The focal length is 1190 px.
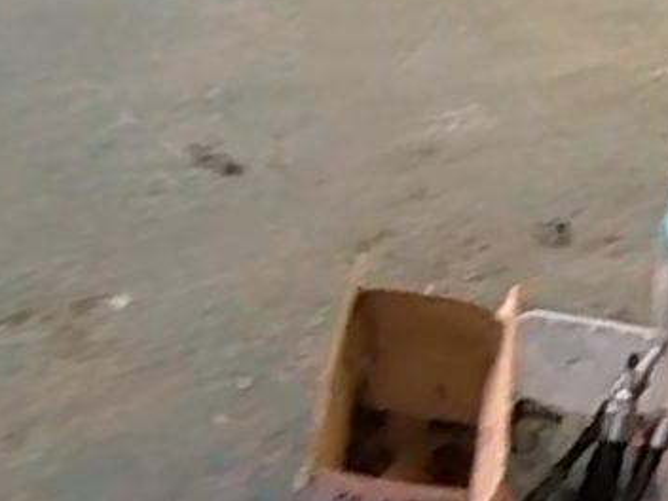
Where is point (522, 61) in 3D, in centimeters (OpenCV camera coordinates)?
(16.1, -16.1, 100.8)

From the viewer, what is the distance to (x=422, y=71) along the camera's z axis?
1007mm

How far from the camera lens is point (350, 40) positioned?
3.355 ft

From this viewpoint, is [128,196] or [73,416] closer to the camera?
[73,416]

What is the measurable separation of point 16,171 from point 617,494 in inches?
21.20

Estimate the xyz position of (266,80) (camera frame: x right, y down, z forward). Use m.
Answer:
(-0.057, -0.144, 1.012)

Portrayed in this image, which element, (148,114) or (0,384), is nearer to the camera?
(0,384)

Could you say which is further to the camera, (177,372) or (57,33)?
(57,33)

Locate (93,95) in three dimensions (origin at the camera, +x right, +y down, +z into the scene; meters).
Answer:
(-0.201, -0.130, 1.011)

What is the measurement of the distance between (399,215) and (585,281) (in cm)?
15.8

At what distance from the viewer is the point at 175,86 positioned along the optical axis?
1.014 metres

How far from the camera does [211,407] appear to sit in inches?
35.44

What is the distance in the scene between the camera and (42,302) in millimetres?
944

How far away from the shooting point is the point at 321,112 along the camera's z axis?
99.8cm

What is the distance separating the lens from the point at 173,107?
100.9 cm

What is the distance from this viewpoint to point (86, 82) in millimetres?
1014

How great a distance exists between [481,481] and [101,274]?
0.380 metres

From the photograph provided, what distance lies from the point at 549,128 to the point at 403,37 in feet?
0.491

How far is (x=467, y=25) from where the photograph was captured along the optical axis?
1025mm

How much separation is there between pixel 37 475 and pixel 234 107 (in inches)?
13.25

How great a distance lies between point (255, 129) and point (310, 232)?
10.5 centimetres
